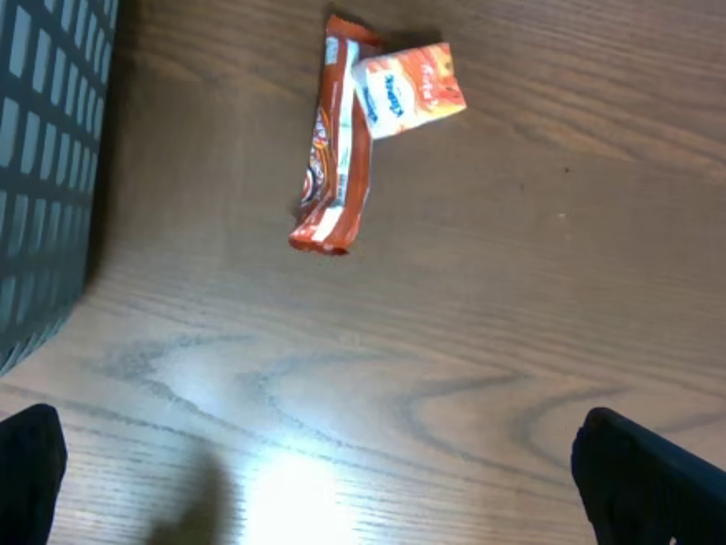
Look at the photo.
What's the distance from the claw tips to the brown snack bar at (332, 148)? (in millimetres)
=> 303 millimetres from the fingertips.
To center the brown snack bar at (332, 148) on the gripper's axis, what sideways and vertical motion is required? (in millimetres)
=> It's 12 millimetres to the right and 33 millimetres down.
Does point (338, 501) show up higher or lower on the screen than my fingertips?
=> Point (338, 501) is lower in the 2D image.
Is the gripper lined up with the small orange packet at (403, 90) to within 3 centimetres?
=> No
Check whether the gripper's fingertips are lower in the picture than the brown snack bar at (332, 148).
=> Yes.
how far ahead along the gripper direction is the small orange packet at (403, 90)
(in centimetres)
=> 30.2 centimetres.
